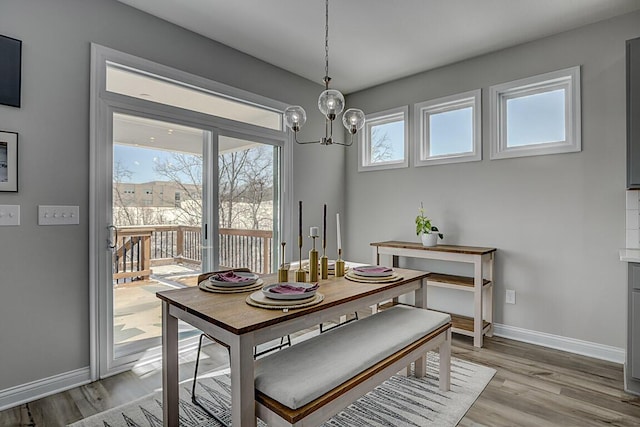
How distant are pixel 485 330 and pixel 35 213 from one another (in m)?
3.70

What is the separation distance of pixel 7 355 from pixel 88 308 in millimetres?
483

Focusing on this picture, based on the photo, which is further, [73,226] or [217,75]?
[217,75]

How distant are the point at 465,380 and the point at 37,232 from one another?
3115 mm

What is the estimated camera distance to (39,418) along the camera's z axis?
206 cm

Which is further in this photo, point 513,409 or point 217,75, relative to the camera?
point 217,75

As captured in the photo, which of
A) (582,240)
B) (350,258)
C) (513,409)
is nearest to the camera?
(513,409)

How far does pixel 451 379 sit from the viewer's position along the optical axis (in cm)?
250

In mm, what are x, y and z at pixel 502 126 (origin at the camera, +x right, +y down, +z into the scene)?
(1814, -865, 3441)

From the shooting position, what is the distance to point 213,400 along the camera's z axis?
2.25 meters

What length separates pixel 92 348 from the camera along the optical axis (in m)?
2.49

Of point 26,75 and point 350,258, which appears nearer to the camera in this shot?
point 26,75

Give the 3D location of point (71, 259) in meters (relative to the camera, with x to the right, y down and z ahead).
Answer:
(-1.74, 0.32, 2.43)

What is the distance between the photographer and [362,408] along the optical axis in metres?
2.17

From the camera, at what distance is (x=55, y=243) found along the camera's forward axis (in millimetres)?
2359

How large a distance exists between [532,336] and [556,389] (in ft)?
2.97

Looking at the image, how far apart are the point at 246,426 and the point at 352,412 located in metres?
0.95

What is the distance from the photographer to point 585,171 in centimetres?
297

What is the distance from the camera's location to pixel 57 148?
236cm

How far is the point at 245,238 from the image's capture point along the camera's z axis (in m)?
3.62

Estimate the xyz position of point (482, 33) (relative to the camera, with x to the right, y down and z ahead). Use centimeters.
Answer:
(145, -161, 309)

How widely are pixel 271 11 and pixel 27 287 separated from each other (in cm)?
263

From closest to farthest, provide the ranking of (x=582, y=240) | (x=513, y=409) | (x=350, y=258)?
1. (x=513, y=409)
2. (x=582, y=240)
3. (x=350, y=258)
